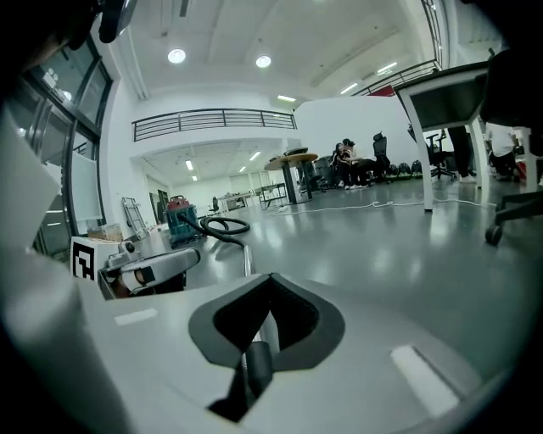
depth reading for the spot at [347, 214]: 0.87 metres
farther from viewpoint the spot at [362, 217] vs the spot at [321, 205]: the spot at [321, 205]
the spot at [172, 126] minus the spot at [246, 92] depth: -1.18 metres
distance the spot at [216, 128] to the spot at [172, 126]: 1.49 metres
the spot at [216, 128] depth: 3.56 metres
